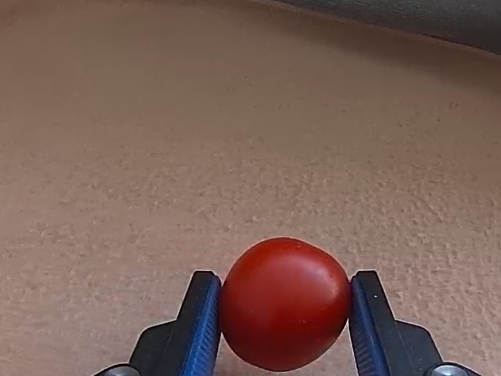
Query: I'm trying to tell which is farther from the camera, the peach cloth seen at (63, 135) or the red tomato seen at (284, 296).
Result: The peach cloth is the more distant one.
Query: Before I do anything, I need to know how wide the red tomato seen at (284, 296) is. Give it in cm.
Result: Best guess: 3.0 cm.
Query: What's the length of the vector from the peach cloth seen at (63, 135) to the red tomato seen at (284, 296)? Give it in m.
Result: ~0.115 m
